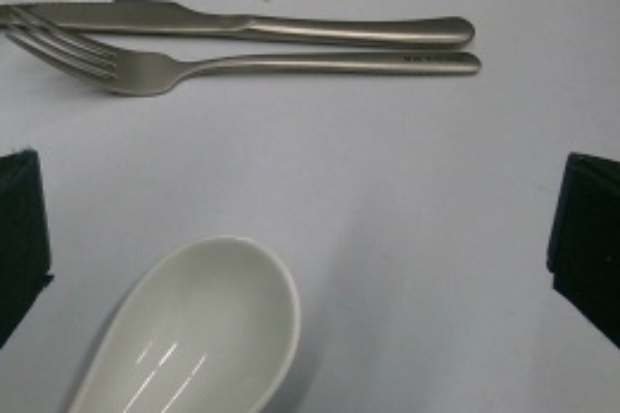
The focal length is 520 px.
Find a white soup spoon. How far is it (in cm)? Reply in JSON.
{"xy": [193, 333], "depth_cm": 14.1}
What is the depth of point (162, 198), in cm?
16.8
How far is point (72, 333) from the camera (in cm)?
13.7
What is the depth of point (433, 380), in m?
0.14
